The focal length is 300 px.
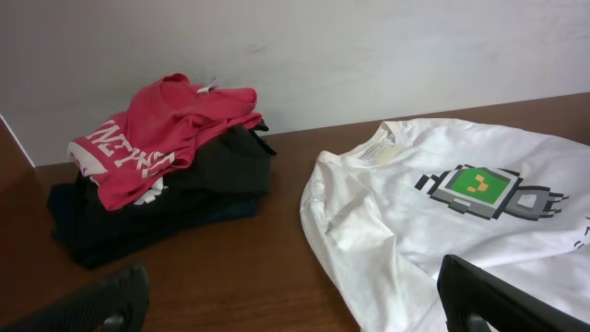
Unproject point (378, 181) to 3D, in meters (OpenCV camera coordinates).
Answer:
(0.117, 0.020, 0.426)

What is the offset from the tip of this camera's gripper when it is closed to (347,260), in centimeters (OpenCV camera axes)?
(5.5, 6.5, 22.0)

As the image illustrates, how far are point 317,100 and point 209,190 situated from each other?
325 mm

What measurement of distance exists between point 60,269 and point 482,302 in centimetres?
44.8

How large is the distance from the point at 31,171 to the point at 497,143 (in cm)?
90.1

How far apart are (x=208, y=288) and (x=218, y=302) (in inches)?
0.90

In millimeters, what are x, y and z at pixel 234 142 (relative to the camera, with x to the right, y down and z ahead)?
(-80, -32, 392)

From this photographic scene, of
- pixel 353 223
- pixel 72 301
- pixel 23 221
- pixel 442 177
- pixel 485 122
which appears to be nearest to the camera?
pixel 72 301

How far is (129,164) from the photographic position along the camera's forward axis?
0.367 metres

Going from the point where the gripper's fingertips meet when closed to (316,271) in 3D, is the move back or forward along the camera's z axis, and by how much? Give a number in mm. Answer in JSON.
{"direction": "forward", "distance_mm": 214}

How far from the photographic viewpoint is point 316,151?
0.543 meters

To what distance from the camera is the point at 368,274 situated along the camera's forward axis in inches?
11.70

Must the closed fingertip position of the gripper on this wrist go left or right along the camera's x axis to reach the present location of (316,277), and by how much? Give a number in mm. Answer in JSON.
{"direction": "right", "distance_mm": 22}

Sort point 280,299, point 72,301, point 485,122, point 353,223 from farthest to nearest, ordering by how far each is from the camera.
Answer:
point 485,122
point 353,223
point 280,299
point 72,301

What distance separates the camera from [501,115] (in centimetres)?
57.5

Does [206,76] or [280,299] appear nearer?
[280,299]

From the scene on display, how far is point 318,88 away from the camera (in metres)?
0.593

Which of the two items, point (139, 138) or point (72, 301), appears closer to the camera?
point (72, 301)

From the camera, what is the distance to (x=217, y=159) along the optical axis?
37.7 centimetres

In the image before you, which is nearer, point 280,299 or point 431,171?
point 280,299

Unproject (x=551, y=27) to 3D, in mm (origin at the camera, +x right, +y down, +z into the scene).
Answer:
(481, -263, 558)

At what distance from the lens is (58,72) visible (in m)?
0.559

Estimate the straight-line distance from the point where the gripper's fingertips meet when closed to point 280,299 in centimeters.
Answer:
21.3

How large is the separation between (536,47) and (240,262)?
0.672 m

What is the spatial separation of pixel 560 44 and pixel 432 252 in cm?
56.1

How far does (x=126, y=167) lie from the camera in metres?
0.364

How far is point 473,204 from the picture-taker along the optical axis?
14.41 inches
